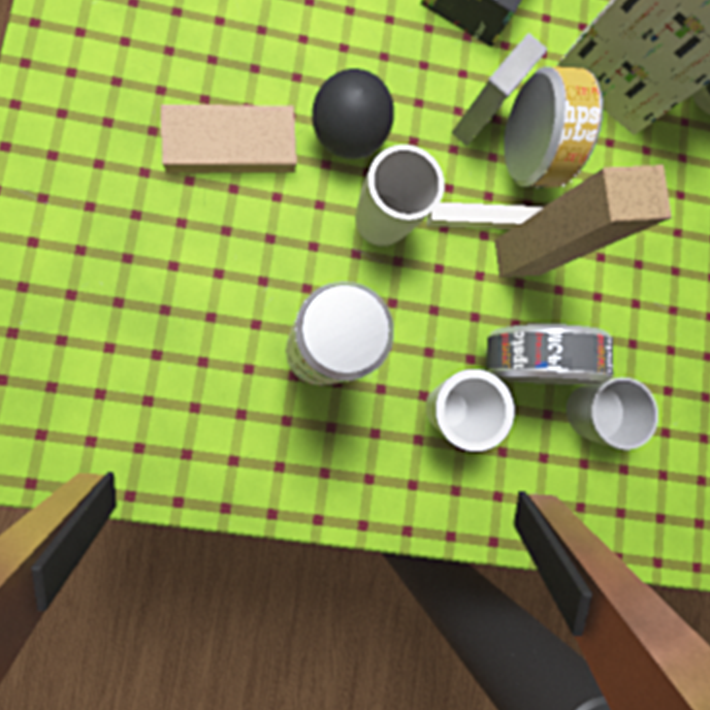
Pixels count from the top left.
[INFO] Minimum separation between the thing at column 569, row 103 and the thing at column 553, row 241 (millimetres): 31
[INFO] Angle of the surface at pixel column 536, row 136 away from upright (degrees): 0
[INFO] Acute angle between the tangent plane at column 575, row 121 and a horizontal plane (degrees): 21
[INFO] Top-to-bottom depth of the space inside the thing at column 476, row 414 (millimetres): 50
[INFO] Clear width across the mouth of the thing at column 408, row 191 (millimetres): 46
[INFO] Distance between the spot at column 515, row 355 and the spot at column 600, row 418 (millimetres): 125
